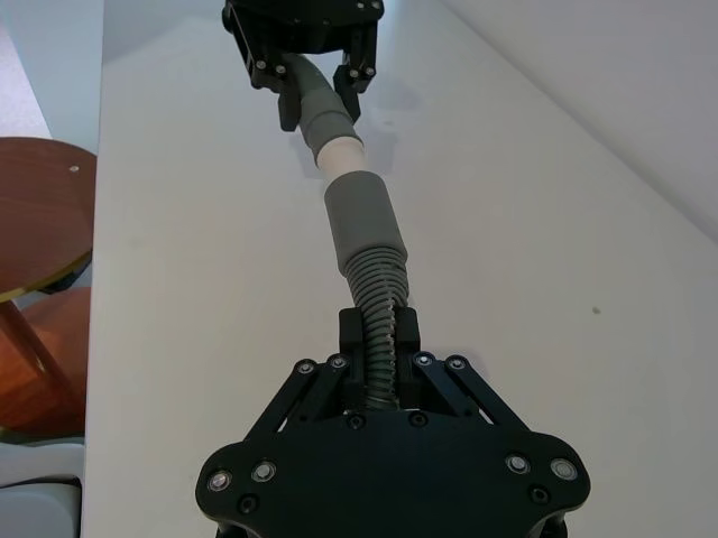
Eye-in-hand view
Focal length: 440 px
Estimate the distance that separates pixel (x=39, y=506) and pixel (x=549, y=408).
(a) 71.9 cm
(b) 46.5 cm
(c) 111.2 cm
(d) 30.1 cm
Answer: a
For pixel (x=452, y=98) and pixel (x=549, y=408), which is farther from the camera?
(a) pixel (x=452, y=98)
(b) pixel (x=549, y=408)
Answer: a
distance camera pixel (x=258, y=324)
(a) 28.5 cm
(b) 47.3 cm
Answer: a
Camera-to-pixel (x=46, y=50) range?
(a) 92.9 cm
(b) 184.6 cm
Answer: a
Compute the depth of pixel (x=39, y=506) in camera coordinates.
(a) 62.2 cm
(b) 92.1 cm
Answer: a
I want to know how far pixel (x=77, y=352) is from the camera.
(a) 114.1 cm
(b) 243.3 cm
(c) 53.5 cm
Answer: a
